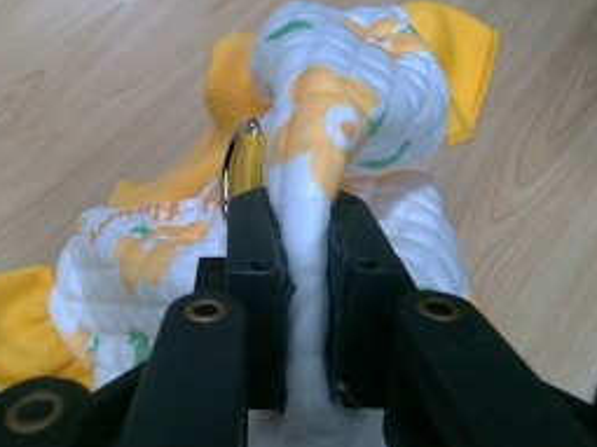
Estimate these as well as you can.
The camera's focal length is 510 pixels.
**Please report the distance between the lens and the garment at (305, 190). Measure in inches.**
3.7 in

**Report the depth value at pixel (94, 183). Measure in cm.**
28.2 cm

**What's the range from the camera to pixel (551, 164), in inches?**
12.2 in

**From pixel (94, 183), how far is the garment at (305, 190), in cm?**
22.4 cm

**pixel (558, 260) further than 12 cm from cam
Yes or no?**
yes

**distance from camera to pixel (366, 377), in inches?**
3.3 in

